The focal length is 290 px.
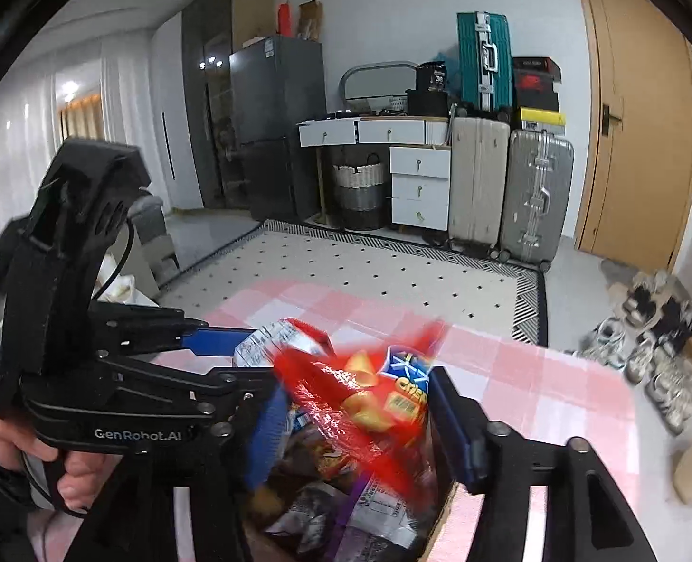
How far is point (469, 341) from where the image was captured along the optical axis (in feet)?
1.304

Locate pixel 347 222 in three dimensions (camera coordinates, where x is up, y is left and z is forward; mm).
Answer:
(433, -13, 2125)

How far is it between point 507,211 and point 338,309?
143.4 cm

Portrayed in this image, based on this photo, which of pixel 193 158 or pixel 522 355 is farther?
pixel 193 158

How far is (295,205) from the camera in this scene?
2.291m

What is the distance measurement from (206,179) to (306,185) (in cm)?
134.7

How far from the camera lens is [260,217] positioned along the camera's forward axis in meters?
2.582

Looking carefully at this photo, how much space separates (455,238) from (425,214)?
24.4 cm

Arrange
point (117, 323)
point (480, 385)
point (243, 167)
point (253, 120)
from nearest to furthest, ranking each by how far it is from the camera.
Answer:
point (117, 323) → point (480, 385) → point (253, 120) → point (243, 167)

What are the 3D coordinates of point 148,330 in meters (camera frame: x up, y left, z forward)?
(-0.026, 0.111, 0.135)

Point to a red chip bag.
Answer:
(374, 400)

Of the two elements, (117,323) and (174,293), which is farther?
(174,293)

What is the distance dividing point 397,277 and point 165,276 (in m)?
1.564

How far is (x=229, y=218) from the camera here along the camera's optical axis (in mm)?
2809

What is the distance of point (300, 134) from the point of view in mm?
1900

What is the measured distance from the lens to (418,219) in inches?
72.31

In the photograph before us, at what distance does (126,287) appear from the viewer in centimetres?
72.4

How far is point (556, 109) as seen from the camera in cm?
114.8
